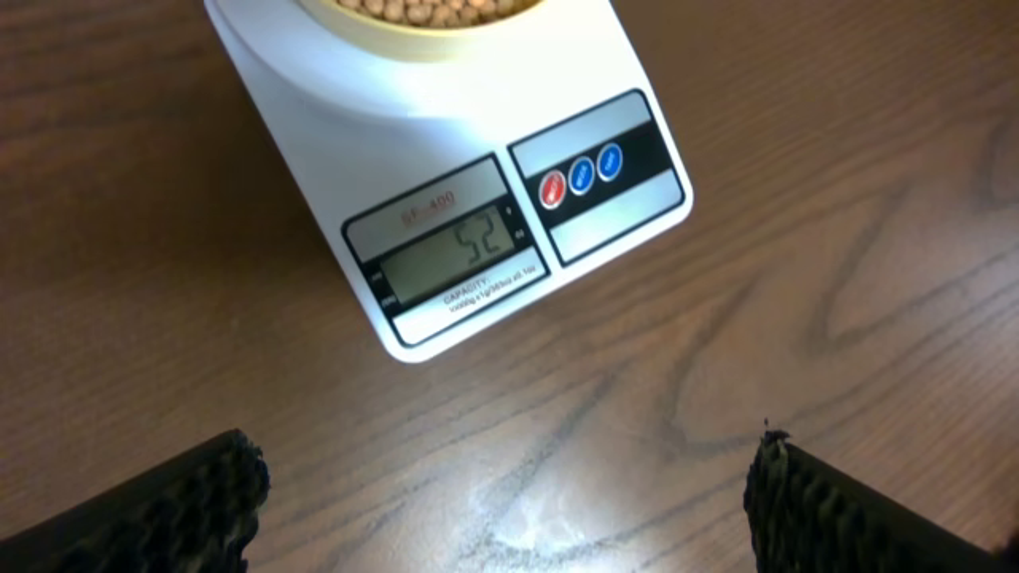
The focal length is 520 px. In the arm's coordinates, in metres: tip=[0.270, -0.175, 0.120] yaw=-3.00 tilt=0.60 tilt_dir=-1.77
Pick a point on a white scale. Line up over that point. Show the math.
White scale: pixel (486, 167)
Spot straight below the gripper: (444, 396)
Offset right in the image: about 0.012 m
Offset up in the image: about 0.092 m
Image right, in the arm's axes = (cos(yaw), sin(yaw)) = (cos(-3.00), sin(-3.00)) = (-0.990, -0.141)
Image up, in the arm's axes = (-sin(yaw), cos(yaw)) = (0.141, -0.990)
Move = offset right * image right + offset up * image up = 0.012 * (-0.990, -0.141) + 0.092 * (0.141, -0.990) = (0.001, -0.093) m
Goal = tip + move = (0.270, -0.175) + (0.001, -0.093) = (0.271, -0.268) m
Length of the move = sqrt(0.001^2 + (-0.093)^2) = 0.093 m
Lined up before the move (within 0.02 m)? 0.093 >= 0.02, so no
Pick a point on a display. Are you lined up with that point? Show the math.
Display: pixel (440, 260)
Spot straight below the gripper: (444, 396)
Offset right in the image: about -0.004 m
Offset up in the image: about 0.055 m
Image right, in the arm's axes = (cos(yaw), sin(yaw)) = (cos(-3.00), sin(-3.00)) = (-0.990, -0.141)
Image up, in the arm's axes = (-sin(yaw), cos(yaw)) = (0.141, -0.990)
Move = offset right * image right + offset up * image up = -0.004 * (-0.990, -0.141) + 0.055 * (0.141, -0.990) = (0.012, -0.054) m
Goal = tip + move = (0.270, -0.175) + (0.012, -0.054) = (0.282, -0.229) m
Length of the move = sqrt(0.012^2 + (-0.054)^2) = 0.055 m
Lined up (within 0.02 m)? 0.055 >= 0.02, so no
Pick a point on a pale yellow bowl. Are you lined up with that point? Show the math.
Pale yellow bowl: pixel (402, 42)
Spot straight below the gripper: (444, 396)
Offset right in the image: about -0.022 m
Offset up in the image: about 0.113 m
Image right, in the arm's axes = (cos(yaw), sin(yaw)) = (cos(-3.00), sin(-3.00)) = (-0.990, -0.141)
Image up, in the arm's axes = (-sin(yaw), cos(yaw)) = (0.141, -0.990)
Move = offset right * image right + offset up * image up = -0.022 * (-0.990, -0.141) + 0.113 * (0.141, -0.990) = (0.038, -0.109) m
Goal = tip + move = (0.270, -0.175) + (0.038, -0.109) = (0.308, -0.284) m
Length of the move = sqrt(0.038^2 + (-0.109)^2) = 0.115 m
Lined up (within 0.02 m)? 0.115 >= 0.02, so no
